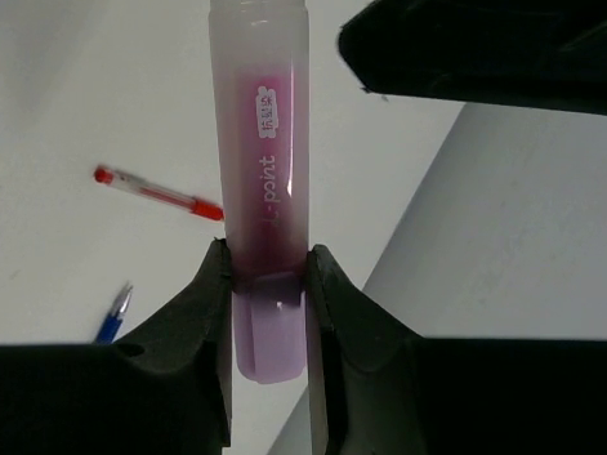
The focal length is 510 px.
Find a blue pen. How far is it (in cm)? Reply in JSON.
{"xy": [112, 321], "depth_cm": 35.3}
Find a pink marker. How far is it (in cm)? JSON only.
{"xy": [259, 29], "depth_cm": 11.4}
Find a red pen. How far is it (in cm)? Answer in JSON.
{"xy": [110, 177], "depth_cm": 29.8}
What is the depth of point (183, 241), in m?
0.376
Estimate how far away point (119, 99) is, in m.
0.288
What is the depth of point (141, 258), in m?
0.352
